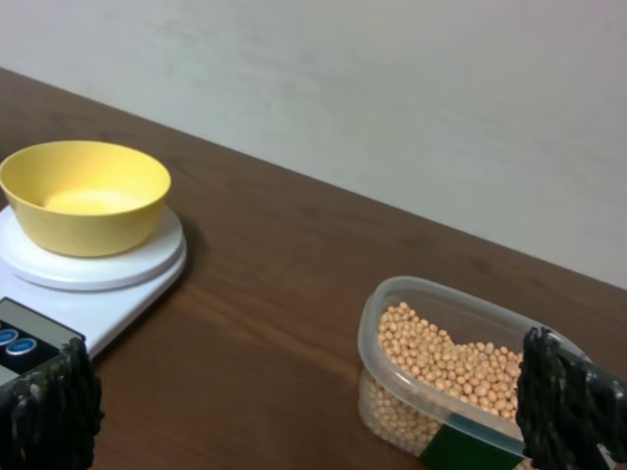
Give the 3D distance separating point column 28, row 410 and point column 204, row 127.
Around 0.611 meters.
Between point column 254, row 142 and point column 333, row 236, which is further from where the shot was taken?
Point column 254, row 142.
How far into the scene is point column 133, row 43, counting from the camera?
Somewhere near 0.612 meters.
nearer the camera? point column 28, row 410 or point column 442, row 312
That's point column 28, row 410.
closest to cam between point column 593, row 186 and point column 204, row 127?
Point column 593, row 186, I think.
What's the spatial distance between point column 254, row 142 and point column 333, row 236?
Just about 0.223 meters.
